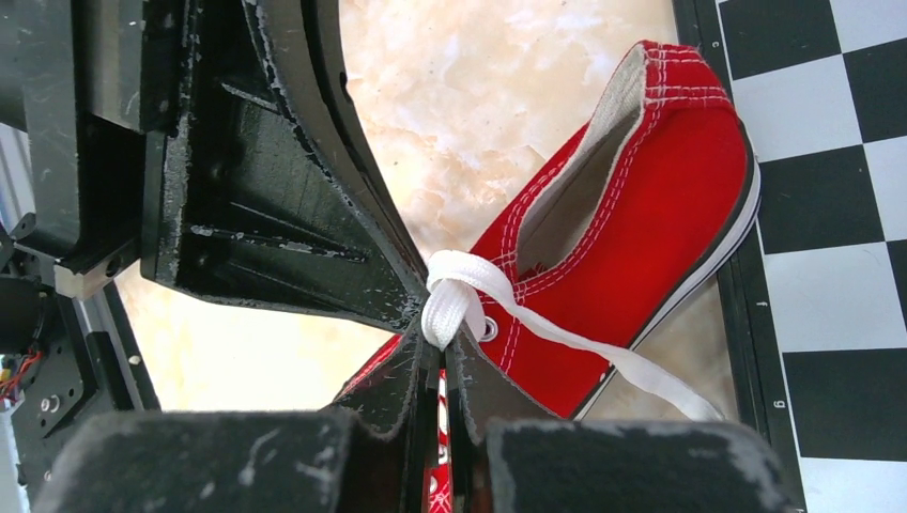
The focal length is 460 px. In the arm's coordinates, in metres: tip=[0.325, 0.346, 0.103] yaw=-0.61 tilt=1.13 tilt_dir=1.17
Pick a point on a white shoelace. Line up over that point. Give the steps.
White shoelace: pixel (464, 273)
Going straight down, the gripper lands at: (507, 335)
Gap right in the picture ≈ 0.012 m (measured in the arm's xy plane; from this camera angle, the point appears left of the landing spot)
Gap up in the picture ≈ 0.013 m
Picture right, in the arm's axes = (cos(yaw), sin(yaw)) = (cos(-0.61), sin(-0.61)) = (0.820, -0.573)
Picture up, in the arm's axes = (-sin(yaw), cos(yaw)) = (0.573, 0.820)
Move = gap right · picture right + gap up · picture up = 0.012 · (0.820, -0.573) + 0.013 · (0.573, 0.820) = (0.017, 0.004) m
Target = tip + move = (0.325, 0.346) + (0.017, 0.004) = (0.342, 0.350) m
Length of the move = √(0.017² + 0.004²) = 0.017 m
Already lined up (within 0.02 m)? 0.017 < 0.02, so yes
